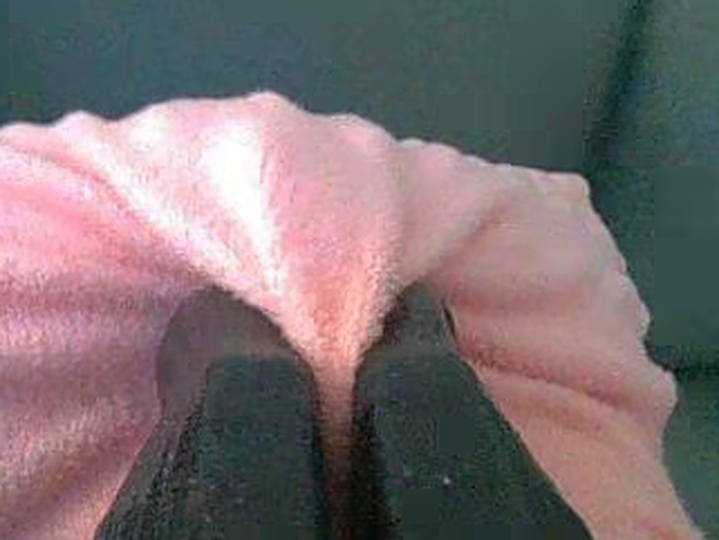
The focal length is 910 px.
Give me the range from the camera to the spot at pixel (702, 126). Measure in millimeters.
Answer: 636 millimeters
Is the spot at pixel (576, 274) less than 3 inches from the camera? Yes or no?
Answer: no
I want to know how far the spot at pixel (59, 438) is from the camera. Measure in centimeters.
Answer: 9.6 centimeters
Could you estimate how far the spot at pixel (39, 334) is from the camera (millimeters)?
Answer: 102 millimeters
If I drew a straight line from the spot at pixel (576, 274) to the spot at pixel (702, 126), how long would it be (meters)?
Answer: 0.546 meters
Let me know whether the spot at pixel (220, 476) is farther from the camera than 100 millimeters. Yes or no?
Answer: no
